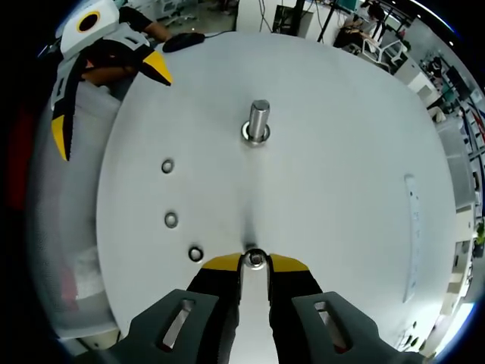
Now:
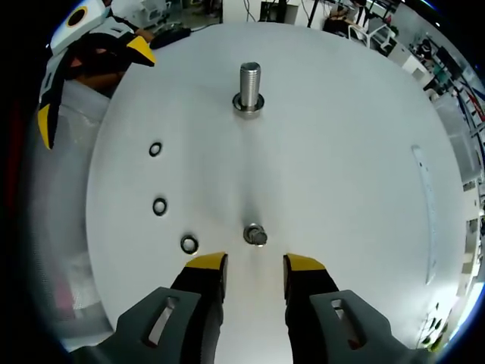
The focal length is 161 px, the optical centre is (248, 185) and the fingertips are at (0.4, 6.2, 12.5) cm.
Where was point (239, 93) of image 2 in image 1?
[248, 122]
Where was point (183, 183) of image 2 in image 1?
[193, 202]
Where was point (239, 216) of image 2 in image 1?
[240, 234]
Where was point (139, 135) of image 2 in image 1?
[151, 149]
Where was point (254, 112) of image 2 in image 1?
[260, 143]
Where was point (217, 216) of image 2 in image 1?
[222, 231]
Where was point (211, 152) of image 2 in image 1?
[219, 176]
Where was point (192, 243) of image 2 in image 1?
[198, 253]
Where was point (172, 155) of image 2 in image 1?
[183, 174]
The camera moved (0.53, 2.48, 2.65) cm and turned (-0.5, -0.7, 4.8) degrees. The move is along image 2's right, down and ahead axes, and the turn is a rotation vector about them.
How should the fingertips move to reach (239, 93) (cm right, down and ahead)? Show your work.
Same point in image 1: (248, 122)
Lens distortion: too large to triangulate
Depth ≈ 16.2 cm
Right of the camera ≈ -0.9 cm
Down from the camera ≈ -10.4 cm
Offset = (right, down, depth) - fingertips = (-0.9, -10.4, 16.2) - (0.4, 6.2, 12.5) = (-1.3, -16.6, 3.7) cm
Between the fingers? no
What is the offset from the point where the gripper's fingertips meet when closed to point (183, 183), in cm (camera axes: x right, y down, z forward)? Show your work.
Same point in image 1: (193, 202)
Lens distortion: small
Without the rotation = (193, 202) rotated by (0.5, 0.7, -4.8) degrees = (197, 205)
Shift in y = 205 - 183 = 22 px
Pixels from centre = 205 - 185 = 20 px
Depth = (focal length × move down - pixels from centre × move ahead) / shift = (161 × 2.48 - 20 × 2.65) / 22 = (399.28 - 53) / 22 = 346.28 / 22 = 15.7 cm
Right of the camera ≈ -6.6 cm
Down from the camera ≈ -0.1 cm
Offset = (right, down, depth) - fingertips = (-6.6, -0.1, 15.7) - (0.4, 6.2, 12.5) = (-7.0, -6.3, 3.2) cm
Between the fingers? no
